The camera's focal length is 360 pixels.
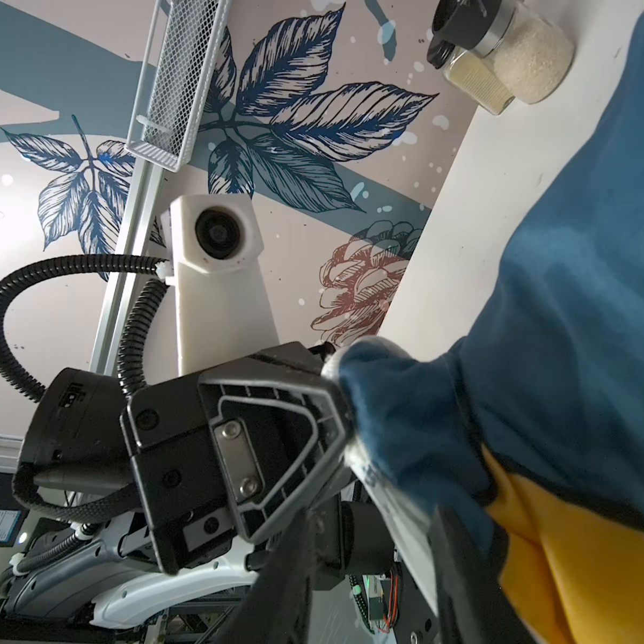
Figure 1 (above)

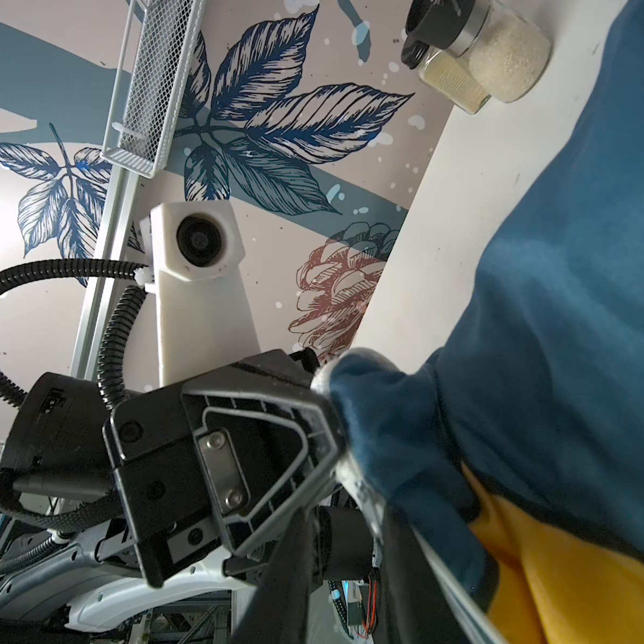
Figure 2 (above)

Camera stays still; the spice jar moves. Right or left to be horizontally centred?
left
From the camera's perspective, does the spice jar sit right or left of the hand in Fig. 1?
right
